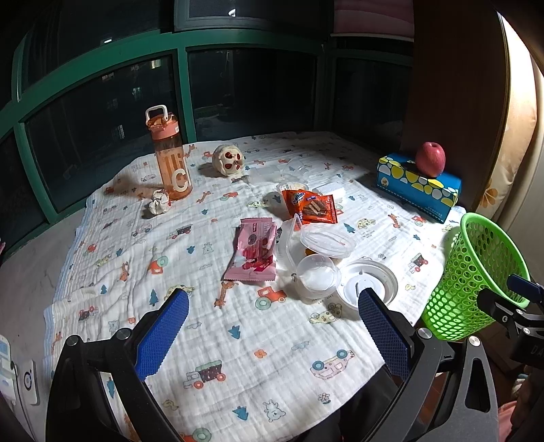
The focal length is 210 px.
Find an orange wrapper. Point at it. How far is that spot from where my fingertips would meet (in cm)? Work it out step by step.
Where the fingertips would meet: pixel (271, 286), depth ≈ 13.1 cm
Orange wrapper: pixel (311, 206), depth ≈ 40.2 cm
Ahead = object depth - fingertip depth = 40.2 - 13.1 = 27.1 cm
Right of the fingertips ≈ 7.8 cm
Down from the fingertips ≈ -8.4 cm
Total distance = sqrt(ahead^2 + right^2 + down^2) = sqrt(27.1^2 + 7.8^2 + (-8.4)^2) = 29.4 cm
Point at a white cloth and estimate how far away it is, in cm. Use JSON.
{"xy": [258, 343], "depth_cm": 23.1}
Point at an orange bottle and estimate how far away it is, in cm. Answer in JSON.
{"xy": [170, 155], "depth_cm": 41.4}
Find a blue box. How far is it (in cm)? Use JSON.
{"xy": [418, 185], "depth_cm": 39.5}
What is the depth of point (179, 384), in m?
0.184
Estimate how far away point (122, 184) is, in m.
0.550
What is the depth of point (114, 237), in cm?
38.2
